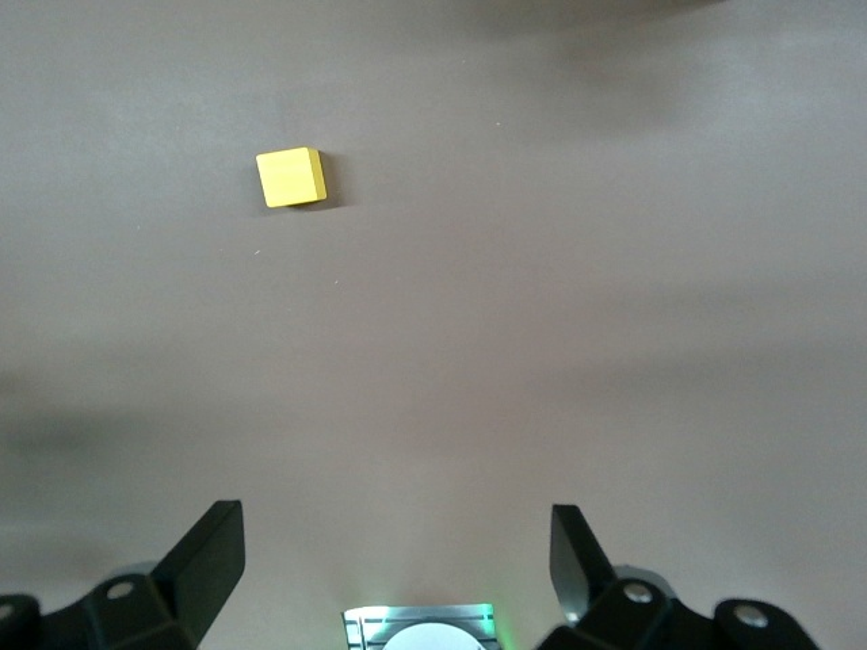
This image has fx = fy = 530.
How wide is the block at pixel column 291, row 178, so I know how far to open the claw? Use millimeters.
It measures about 59 millimeters.
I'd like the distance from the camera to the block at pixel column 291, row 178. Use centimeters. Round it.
It's roughly 50 centimeters from the lens.
